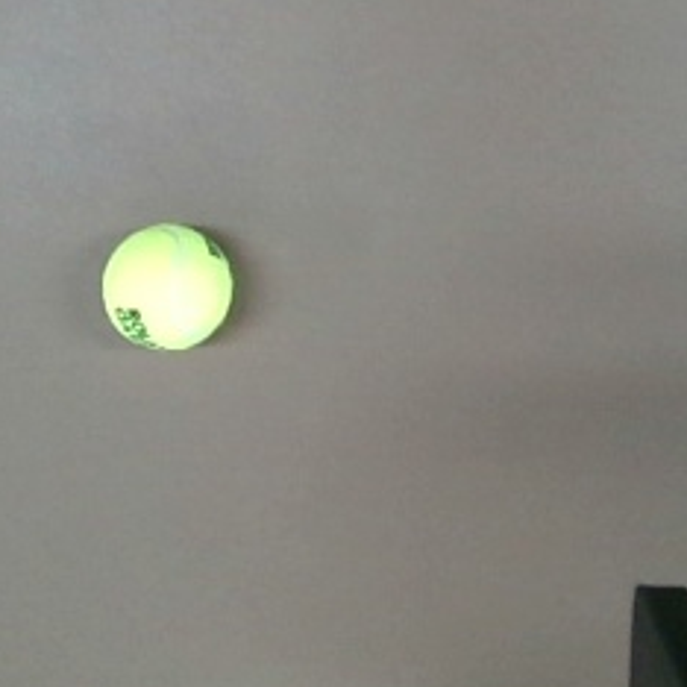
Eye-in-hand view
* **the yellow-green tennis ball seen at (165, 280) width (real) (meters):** 0.07
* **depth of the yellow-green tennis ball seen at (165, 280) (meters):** 0.59
